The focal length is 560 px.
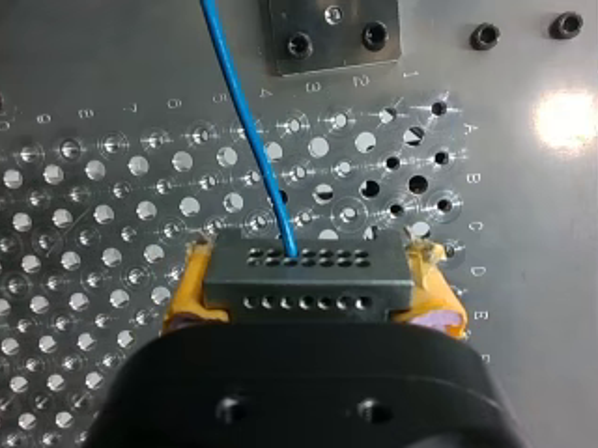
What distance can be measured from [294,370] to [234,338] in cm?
1.2

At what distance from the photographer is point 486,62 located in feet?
0.801

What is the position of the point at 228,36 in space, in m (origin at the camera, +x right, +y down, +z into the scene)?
(-0.031, -0.084, 0.257)

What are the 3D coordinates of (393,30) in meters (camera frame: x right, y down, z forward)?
(0.039, -0.080, 0.234)

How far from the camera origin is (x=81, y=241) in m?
0.264

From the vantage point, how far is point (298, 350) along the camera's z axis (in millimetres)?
82

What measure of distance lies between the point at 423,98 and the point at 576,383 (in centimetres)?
15.4

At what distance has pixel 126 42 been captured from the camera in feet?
0.817

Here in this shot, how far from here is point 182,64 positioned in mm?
248

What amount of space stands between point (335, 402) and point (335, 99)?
0.199 m

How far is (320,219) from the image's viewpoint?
26.8cm

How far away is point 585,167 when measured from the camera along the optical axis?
0.807 feet

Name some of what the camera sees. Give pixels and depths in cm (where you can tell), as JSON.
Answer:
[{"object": "dark grey connector", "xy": [305, 267], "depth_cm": 11.4}, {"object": "blue cable", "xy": [249, 131]}]

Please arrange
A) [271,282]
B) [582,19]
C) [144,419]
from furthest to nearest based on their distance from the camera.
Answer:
[582,19]
[271,282]
[144,419]

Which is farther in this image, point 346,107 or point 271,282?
point 346,107

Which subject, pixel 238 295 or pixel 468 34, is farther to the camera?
pixel 468 34

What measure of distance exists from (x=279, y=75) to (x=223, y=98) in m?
0.027

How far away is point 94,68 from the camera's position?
0.824 feet
